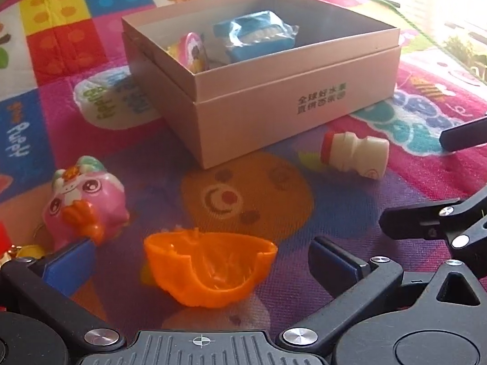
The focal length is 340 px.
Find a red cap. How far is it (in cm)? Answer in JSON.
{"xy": [327, 148], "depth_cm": 20.4}
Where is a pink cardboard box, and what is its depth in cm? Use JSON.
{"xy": [293, 102], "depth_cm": 22.3}
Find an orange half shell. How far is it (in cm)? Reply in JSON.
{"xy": [207, 271], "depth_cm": 13.6}
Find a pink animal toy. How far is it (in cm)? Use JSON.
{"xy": [84, 202], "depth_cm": 16.2}
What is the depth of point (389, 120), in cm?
24.9
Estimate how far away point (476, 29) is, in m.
1.322
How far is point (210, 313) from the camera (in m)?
0.146
